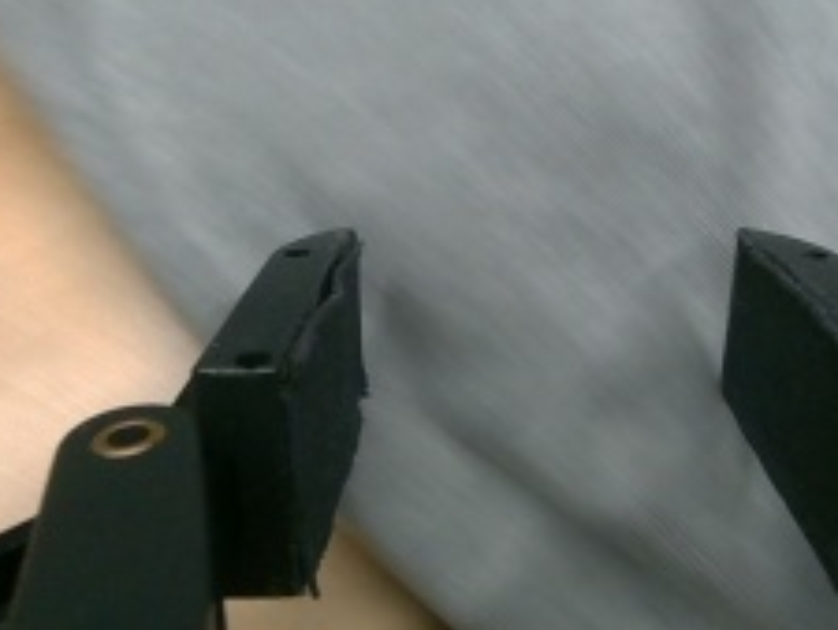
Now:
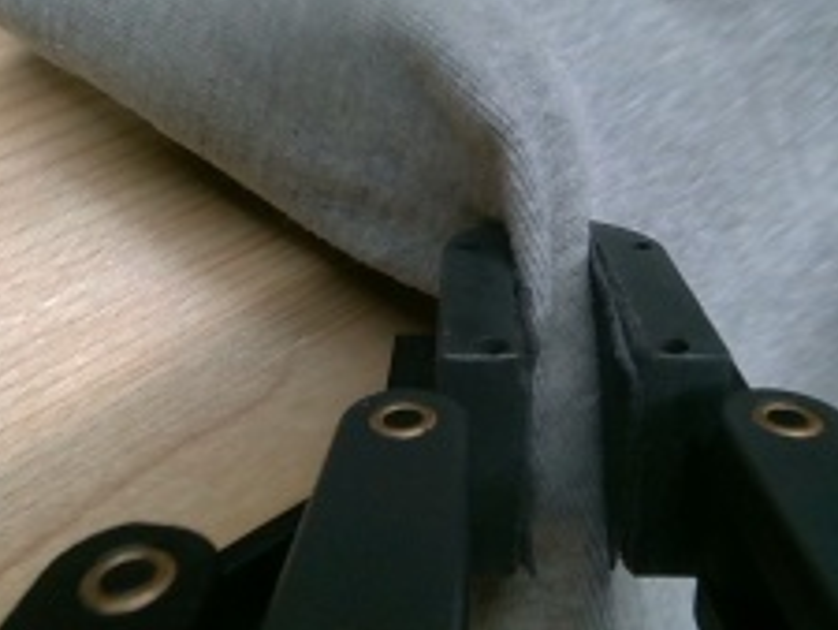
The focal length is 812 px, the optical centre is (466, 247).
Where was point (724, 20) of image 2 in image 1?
out of view
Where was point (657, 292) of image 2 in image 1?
on the gripper
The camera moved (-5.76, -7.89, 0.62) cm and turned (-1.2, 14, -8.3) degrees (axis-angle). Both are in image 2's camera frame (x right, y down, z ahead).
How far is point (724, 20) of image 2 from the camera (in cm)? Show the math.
Same point in image 1: out of view, so can't triangulate
Estimated depth ≈ 17.9 cm
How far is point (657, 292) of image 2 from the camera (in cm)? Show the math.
Same point in image 1: it moves with the camera, so can't triangulate
Estimated depth ≈ 8.8 cm
